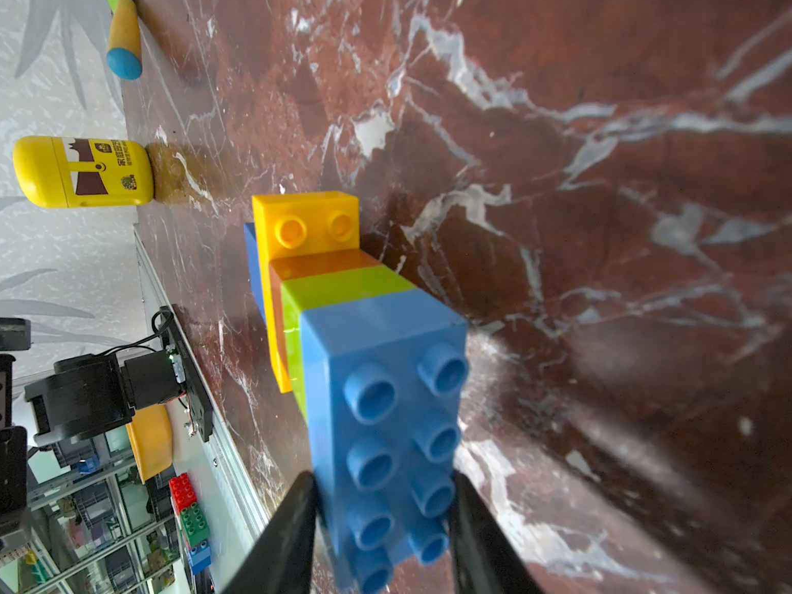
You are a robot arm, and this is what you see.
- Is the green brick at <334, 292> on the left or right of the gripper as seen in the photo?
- Left.
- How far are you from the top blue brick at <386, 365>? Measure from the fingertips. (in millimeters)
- 46mm.
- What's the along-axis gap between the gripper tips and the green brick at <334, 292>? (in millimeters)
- 13mm.
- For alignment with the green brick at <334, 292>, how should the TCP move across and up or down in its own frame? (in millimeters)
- 12mm to the left, 49mm up.
